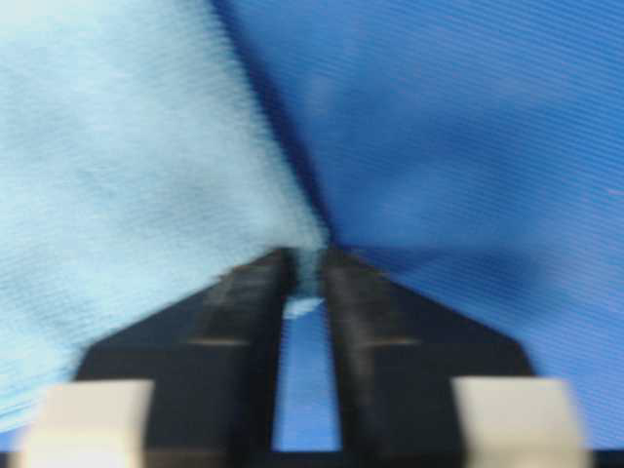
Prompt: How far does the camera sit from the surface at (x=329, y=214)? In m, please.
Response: 0.159 metres

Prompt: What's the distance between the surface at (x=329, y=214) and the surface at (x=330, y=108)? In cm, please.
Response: 2.7 centimetres

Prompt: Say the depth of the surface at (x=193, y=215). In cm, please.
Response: 16.8 centimetres

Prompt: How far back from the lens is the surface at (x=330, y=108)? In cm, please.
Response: 14.7 centimetres

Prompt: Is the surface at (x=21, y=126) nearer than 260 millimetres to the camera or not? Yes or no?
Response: yes

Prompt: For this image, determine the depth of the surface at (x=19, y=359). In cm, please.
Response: 17.7 centimetres

